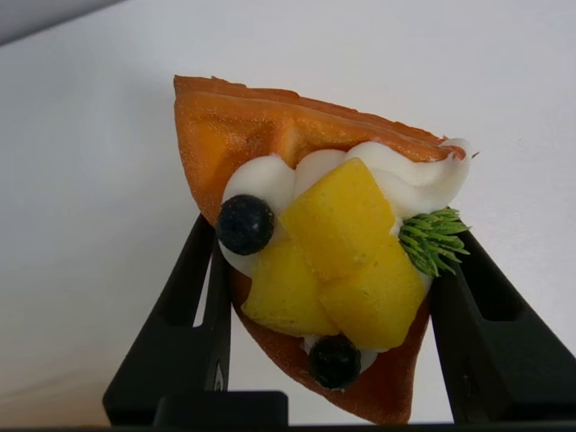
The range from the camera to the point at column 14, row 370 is 18.5 cm.
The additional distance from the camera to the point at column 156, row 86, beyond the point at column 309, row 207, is 9.8 cm.
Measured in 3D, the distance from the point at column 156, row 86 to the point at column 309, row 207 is 13.2 cm.
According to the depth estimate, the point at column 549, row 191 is 17.9 cm from the camera.
